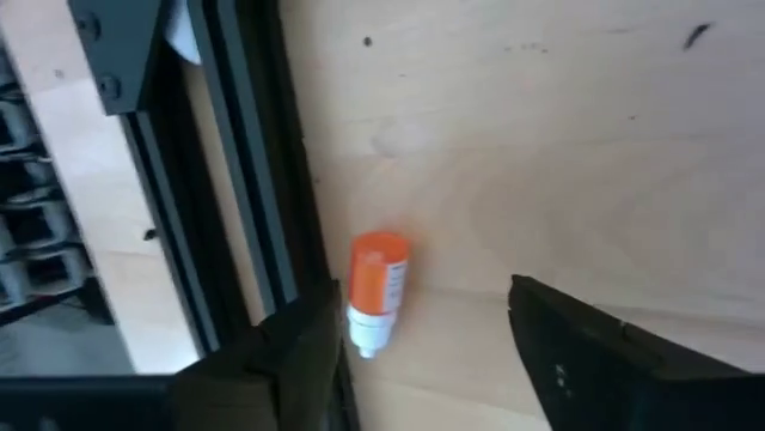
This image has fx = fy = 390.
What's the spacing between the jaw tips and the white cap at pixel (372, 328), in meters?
0.027
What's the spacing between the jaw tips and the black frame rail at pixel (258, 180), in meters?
0.062
